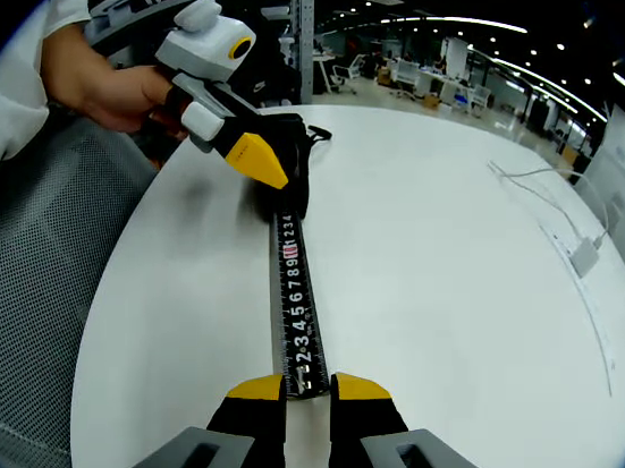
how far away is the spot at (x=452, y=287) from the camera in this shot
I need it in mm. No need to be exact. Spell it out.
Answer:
One hundred sixty-five millimetres.
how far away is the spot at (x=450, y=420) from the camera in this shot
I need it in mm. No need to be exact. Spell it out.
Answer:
Ninety-seven millimetres.
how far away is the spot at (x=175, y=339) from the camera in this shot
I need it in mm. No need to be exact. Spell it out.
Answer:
One hundred thirty-four millimetres.
